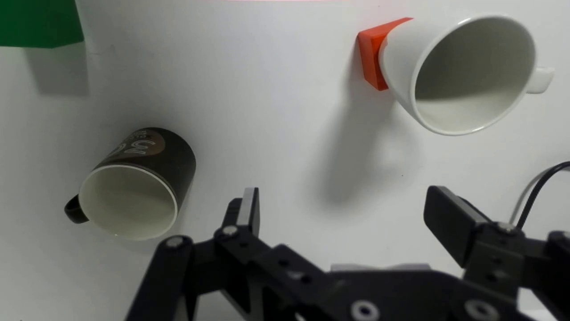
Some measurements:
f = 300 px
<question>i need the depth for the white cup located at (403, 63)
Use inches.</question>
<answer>It's 7.6 inches away.</answer>
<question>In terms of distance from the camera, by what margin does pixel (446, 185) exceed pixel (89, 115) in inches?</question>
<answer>Pixel (446, 185) sits 2.2 inches further back.</answer>
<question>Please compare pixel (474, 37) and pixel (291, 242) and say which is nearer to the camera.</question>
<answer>pixel (474, 37)</answer>
